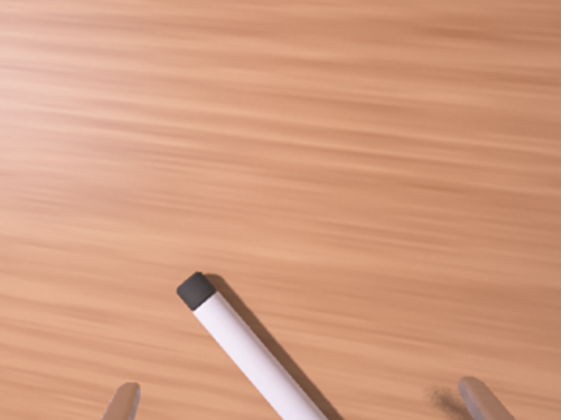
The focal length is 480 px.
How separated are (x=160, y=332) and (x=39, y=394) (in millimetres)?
53

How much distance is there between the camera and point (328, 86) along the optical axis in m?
0.157

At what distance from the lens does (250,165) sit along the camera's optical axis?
0.161 meters

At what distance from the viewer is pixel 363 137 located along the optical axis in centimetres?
15.7

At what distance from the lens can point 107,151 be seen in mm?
166

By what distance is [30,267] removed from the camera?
0.170 m

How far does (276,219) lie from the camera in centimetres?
16.0

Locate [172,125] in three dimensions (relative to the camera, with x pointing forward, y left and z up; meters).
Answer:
(0.163, 0.037, 0.029)

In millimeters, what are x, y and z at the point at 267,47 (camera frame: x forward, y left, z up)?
(159, 4, 53)

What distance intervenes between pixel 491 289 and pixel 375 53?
0.082 metres

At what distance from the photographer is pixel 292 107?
6.25 inches

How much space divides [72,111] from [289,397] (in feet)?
0.397

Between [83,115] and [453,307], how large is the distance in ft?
0.456

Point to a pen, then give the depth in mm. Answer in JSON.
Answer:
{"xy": [260, 367], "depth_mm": 152}

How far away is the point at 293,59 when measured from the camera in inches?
6.23
